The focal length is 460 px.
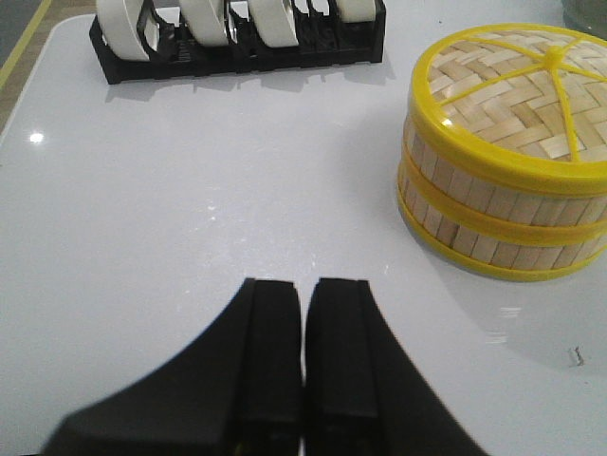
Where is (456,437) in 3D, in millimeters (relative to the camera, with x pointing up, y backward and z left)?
(-33, -68, -22)

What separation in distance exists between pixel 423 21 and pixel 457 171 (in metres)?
0.470

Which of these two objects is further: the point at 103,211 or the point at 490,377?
the point at 103,211

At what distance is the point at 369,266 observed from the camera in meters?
0.454

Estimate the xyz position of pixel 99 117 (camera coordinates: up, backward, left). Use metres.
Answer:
(0.120, -0.630, 0.276)

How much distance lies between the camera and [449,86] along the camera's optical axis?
40.1 centimetres

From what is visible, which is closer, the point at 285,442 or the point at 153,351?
the point at 285,442

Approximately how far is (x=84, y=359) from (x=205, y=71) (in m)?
0.430

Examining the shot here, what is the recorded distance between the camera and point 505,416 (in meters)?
0.358

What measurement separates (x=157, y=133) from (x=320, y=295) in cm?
54.3

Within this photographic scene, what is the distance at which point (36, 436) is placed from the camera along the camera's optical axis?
36.2 cm

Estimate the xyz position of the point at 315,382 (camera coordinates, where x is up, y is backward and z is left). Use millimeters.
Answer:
(-31, -81, -2)

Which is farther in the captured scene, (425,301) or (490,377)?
(425,301)

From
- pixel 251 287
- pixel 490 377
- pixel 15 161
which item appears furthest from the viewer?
pixel 15 161

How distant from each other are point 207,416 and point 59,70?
2.526ft

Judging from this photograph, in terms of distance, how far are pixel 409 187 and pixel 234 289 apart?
7.79 inches

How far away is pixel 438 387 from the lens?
0.375 meters

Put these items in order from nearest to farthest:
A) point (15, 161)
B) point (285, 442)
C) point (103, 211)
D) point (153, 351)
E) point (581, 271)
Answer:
point (285, 442) < point (153, 351) < point (581, 271) < point (103, 211) < point (15, 161)

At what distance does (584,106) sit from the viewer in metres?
0.364

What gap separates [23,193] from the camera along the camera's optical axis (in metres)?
0.541

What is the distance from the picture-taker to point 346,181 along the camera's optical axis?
532mm

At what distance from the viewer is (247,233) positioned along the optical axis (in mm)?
487

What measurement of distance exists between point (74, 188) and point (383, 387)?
1.783ft
